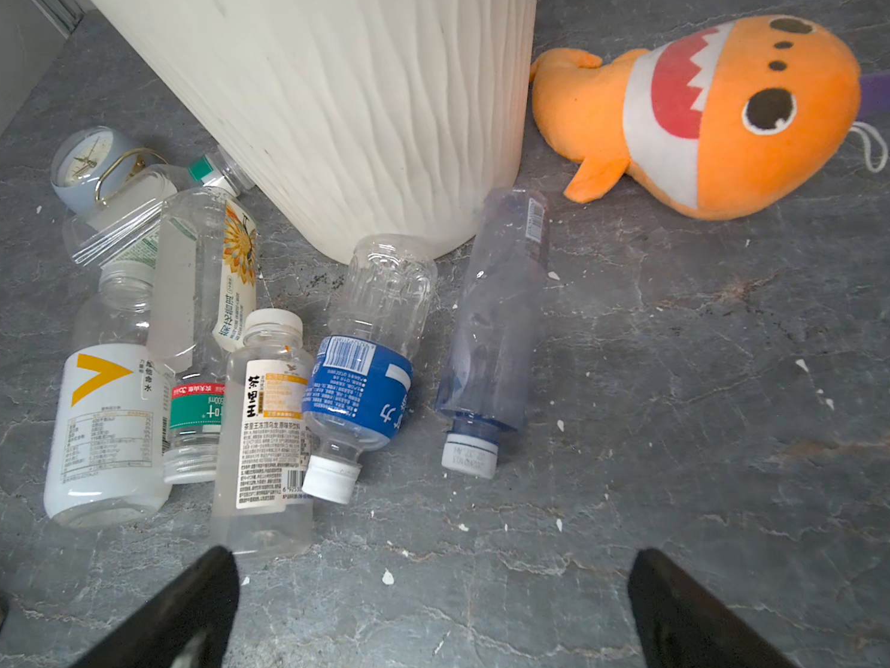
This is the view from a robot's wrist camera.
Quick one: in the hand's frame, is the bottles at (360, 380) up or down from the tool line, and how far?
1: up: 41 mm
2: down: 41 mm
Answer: 2
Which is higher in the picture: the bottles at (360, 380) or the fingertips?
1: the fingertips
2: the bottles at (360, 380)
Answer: 2
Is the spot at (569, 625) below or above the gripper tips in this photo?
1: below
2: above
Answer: 1
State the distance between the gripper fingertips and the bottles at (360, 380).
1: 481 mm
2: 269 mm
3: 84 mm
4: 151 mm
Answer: 4
